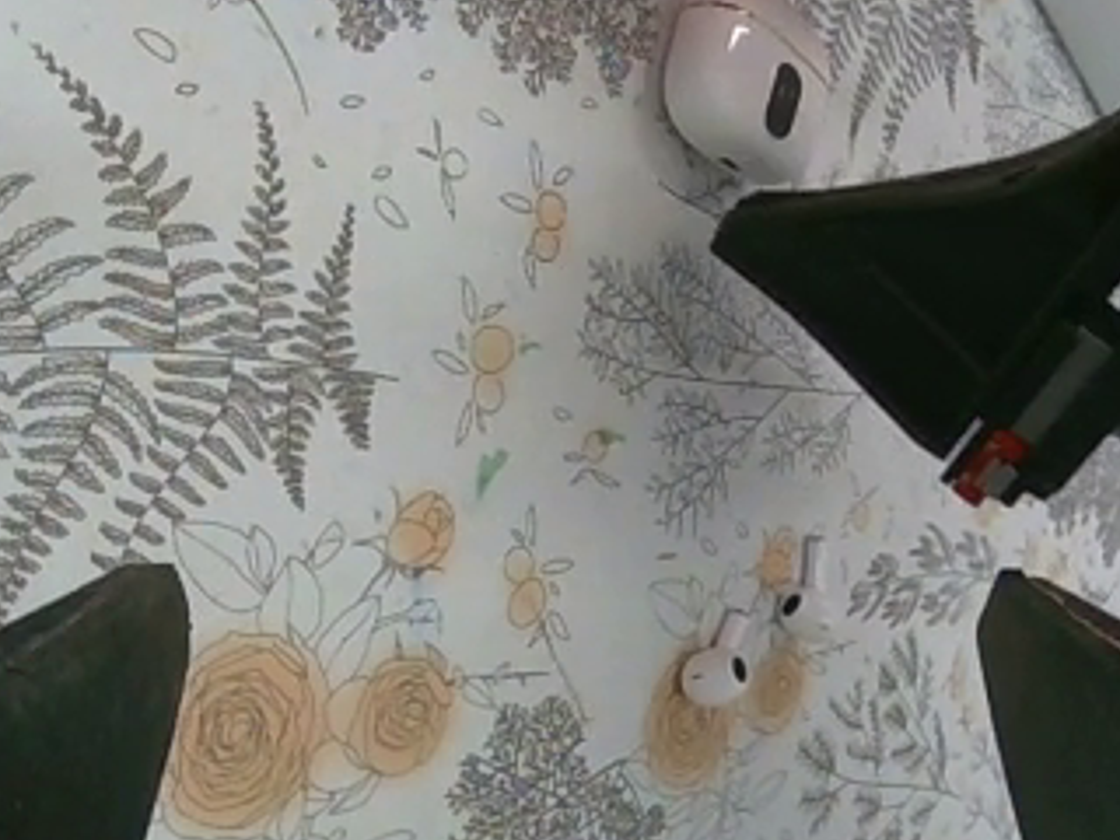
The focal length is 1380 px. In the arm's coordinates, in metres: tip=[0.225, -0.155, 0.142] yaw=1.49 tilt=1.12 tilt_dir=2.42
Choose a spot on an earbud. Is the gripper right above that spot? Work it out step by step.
Earbud: pixel (712, 677)
Where the gripper would land: (10, 509)
Gap right in the picture ≈ 0.183 m
Gap up in the picture ≈ -0.060 m
Picture right, in the arm's axes = (cos(yaw), sin(yaw)) = (cos(1.49), sin(1.49)) = (0.081, 0.997)
Picture up, in the arm's axes = (-sin(yaw), cos(yaw)) = (-0.997, 0.081)
Move = gap right · picture right + gap up · picture up = 0.183 · (0.081, 0.997) + (-0.060) · (-0.997, 0.081) = (0.075, 0.178) m
Goal = tip + move = (0.225, -0.155) + (0.075, 0.178) = (0.300, 0.023) m
Length of the move = √(0.075² + 0.178²) = 0.193 m
Lined up (within 0.02 m)? 0.193 ≥ 0.02, so no
